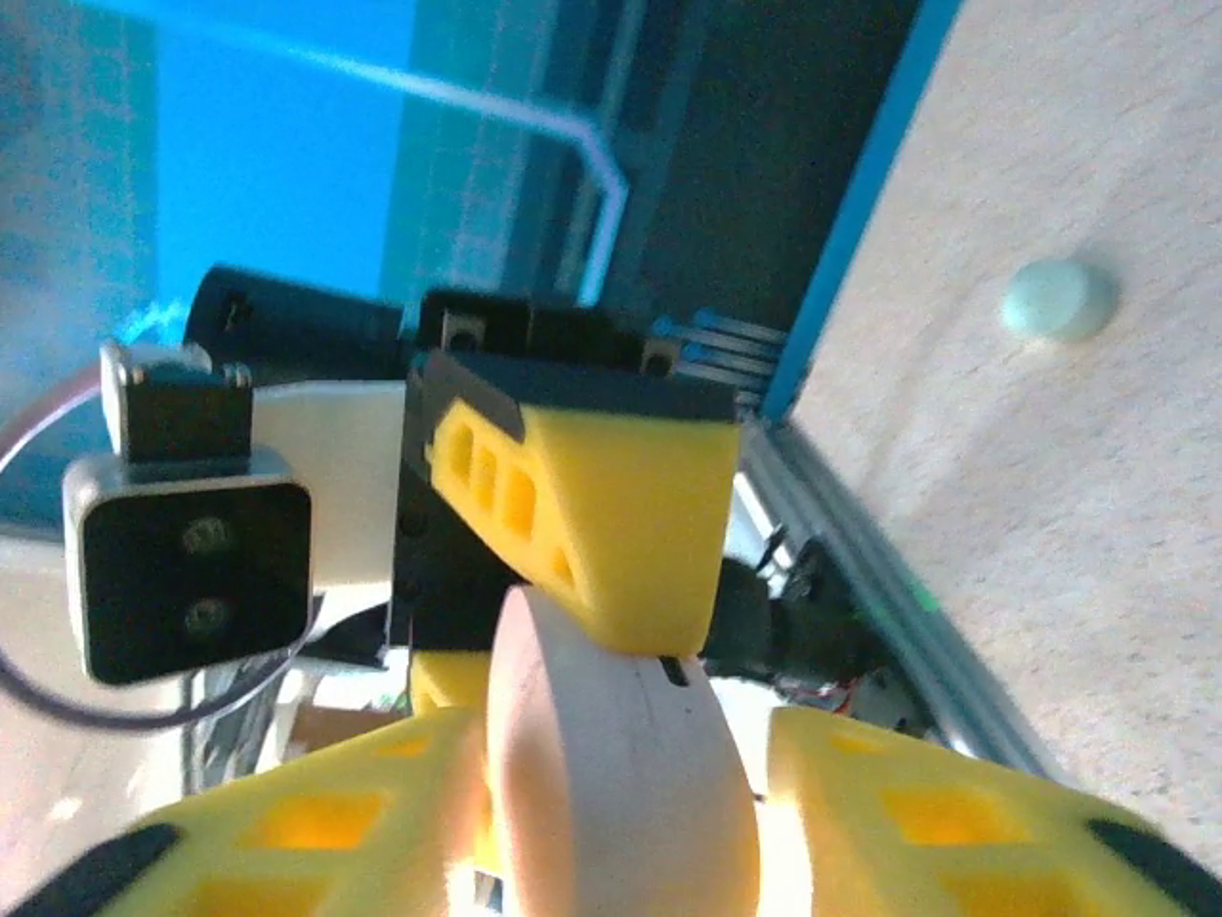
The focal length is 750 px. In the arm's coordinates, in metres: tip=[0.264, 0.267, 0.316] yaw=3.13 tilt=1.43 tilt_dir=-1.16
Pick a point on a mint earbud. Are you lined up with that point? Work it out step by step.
Mint earbud: pixel (1058, 300)
Where the gripper would land, going straight down: (624, 743)
Offset right in the picture ≈ -0.079 m (measured parallel to the ground, though from here the point appears right of the landing spot)
Offset up in the picture ≈ 0.285 m
Picture right, in the arm's axes = (cos(yaw), sin(yaw)) = (cos(3.13), sin(3.13)) = (-1.000, 0.012)
Picture up, in the arm's axes = (-sin(yaw), cos(yaw)) = (-0.012, -1.000)
Move = offset right · picture right + offset up · picture up = -0.079 · (-1.000, 0.012) + 0.285 · (-0.012, -1.000) = (0.076, -0.286) m
Goal = tip + move = (0.264, 0.267) + (0.076, -0.286) = (0.340, -0.019) m
Distance to move = √(0.076² + (-0.286)²) = 0.296 m
Lined up (within 0.02 m)? 0.296 ≥ 0.02, so no
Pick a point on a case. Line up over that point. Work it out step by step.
Case: pixel (611, 746)
Where the gripper would land, going straight down: (624, 743)
Offset right in the picture ≈ 0.007 m
Offset up in the picture ≈ -0.003 m
Picture right, in the arm's axes = (cos(yaw), sin(yaw)) = (cos(3.13), sin(3.13)) = (-1.000, 0.012)
Picture up, in the arm's axes = (-sin(yaw), cos(yaw)) = (-0.012, -1.000)
Move = offset right · picture right + offset up · picture up = 0.007 · (-1.000, 0.012) + (-0.003) · (-0.012, -1.000) = (-0.007, 0.003) m
Goal = tip + move = (0.264, 0.267) + (-0.007, 0.003) = (0.257, 0.270) m
Distance to move = √((-0.007)² + 0.003²) = 0.008 m
Lined up already (within 0.02 m)? 0.008 < 0.02, so yes
